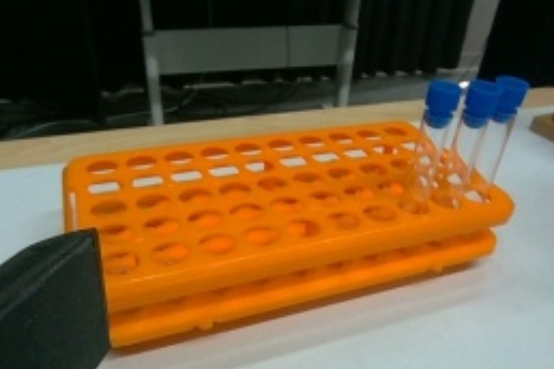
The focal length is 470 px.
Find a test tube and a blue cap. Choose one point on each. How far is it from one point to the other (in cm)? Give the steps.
Test tube: pixel (484, 168), depth ≈ 25.9 cm
Blue cap: pixel (516, 86), depth ≈ 23.8 cm
Offset in the image plane ≈ 4.0 cm
Depth offset = 25.9 − 23.8 = 2.1 cm
Straight-line distance = √(offset in the image plane² + depth offset²) = √(4.0² + 2.1²) = 4.5 cm
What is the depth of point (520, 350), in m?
0.245
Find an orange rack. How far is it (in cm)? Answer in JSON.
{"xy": [254, 224], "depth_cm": 23.8}
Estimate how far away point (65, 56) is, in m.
1.510
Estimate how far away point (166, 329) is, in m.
0.220
